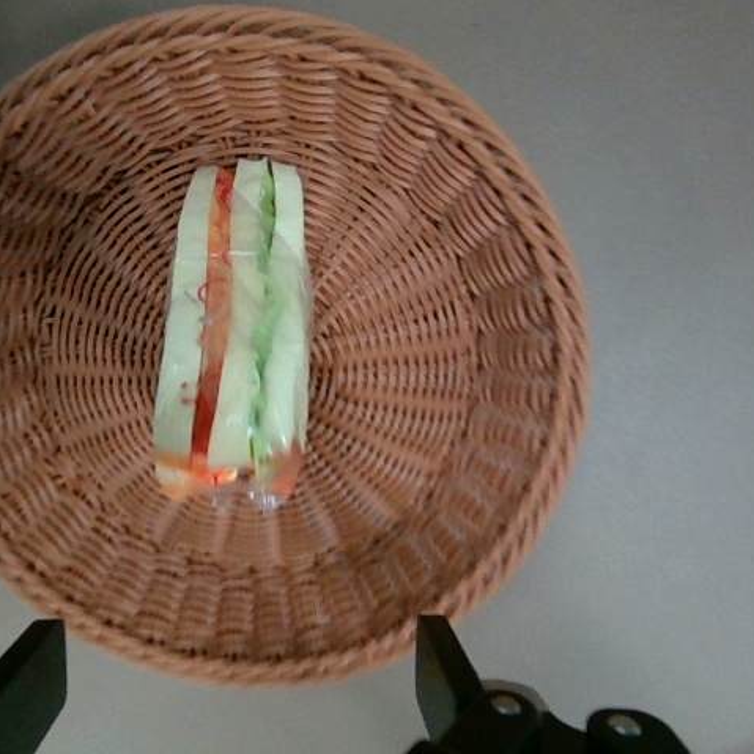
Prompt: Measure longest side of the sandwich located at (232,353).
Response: 13.7 cm

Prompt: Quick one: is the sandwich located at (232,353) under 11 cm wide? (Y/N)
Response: Y

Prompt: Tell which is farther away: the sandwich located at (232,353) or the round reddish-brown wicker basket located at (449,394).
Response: The round reddish-brown wicker basket

